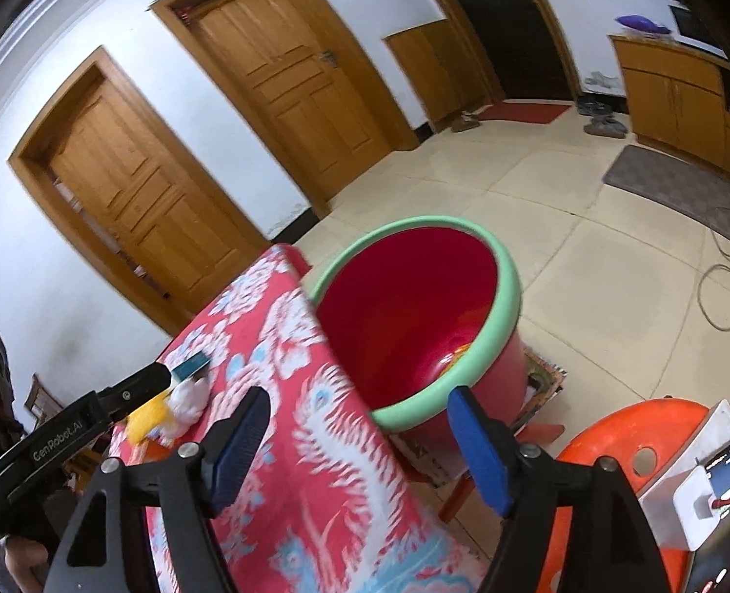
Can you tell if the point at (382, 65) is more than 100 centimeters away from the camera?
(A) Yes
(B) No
(A) Yes
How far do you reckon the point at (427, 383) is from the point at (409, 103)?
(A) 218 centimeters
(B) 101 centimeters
(A) 218 centimeters
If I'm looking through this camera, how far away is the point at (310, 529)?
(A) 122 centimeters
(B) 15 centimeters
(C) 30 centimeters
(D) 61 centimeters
(B) 15 centimeters
